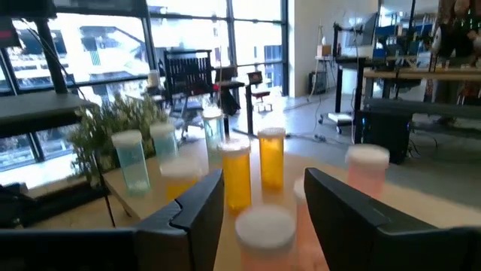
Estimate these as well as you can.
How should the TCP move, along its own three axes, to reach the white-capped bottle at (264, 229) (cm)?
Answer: 0.2 cm left / 1.8 cm down / 1.3 cm back.
